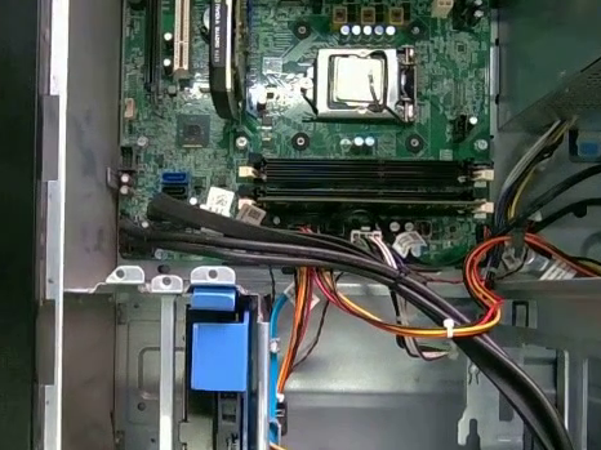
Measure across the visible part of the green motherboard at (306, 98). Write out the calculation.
Physical size ≈ 24.4 cm
Edges: (124, 98), (489, 98)
Apparent size = 489 − 124 = 365 px
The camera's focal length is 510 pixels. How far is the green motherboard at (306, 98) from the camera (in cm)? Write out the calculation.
Distance from the camera = focal length × physical size ÷ apparent size = 510 × 24.4 ÷ 365 = 34.1 cm
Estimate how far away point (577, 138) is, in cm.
34.1
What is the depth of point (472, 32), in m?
0.34
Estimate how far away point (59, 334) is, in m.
0.19
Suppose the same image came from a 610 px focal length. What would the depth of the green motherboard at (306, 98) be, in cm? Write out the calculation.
Distance from the camera = focal length × physical size ÷ apparent size = 610 × 24.4 ÷ 365 = 40.8 cm
